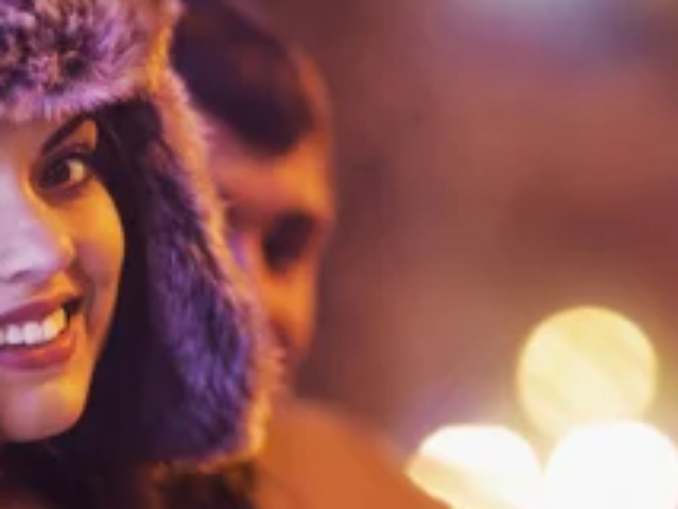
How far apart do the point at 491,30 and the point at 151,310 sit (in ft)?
24.5

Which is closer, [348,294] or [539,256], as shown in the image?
[348,294]

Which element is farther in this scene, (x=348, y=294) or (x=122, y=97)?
(x=348, y=294)

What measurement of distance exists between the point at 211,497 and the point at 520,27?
720 cm

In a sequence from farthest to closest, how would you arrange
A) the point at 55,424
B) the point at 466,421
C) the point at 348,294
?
the point at 466,421, the point at 348,294, the point at 55,424

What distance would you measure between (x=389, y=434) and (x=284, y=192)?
495cm

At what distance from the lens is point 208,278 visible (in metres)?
1.62

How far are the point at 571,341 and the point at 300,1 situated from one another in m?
4.31

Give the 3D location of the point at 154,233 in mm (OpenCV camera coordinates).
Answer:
(-130, -15, 1609)

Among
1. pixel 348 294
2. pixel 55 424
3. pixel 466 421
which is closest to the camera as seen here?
pixel 55 424

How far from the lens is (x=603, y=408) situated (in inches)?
348

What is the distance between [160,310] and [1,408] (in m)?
0.22

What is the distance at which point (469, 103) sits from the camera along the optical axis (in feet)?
29.2

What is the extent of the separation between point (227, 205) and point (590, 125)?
702cm

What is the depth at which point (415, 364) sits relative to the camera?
800 cm

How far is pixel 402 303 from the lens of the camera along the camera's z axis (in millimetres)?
7808

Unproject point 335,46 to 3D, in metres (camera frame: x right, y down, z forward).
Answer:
(-0.01, -0.41, 4.49)

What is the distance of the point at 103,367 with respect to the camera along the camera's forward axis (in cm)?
168

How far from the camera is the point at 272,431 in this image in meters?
2.14

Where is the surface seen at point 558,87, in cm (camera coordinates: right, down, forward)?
(86, -65, 899)

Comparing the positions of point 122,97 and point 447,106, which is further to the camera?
point 447,106

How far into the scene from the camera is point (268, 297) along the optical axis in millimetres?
2072

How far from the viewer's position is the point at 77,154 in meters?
1.48
